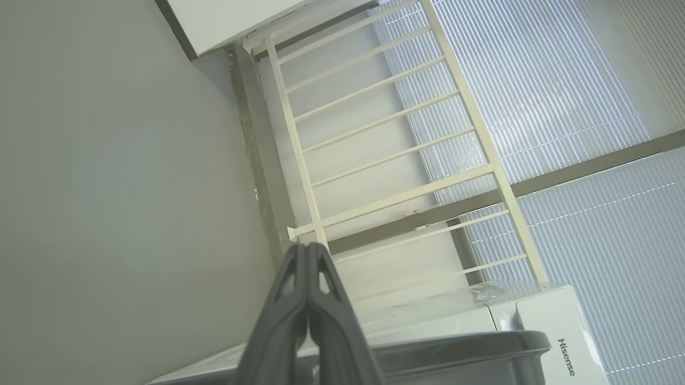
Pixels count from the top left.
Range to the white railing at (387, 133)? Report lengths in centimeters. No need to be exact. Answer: 136
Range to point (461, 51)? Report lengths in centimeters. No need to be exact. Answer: 144
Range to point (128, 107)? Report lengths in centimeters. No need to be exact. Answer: 80
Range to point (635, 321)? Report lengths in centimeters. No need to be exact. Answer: 114
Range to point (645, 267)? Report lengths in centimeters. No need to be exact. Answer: 116
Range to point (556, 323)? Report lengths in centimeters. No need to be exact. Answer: 50
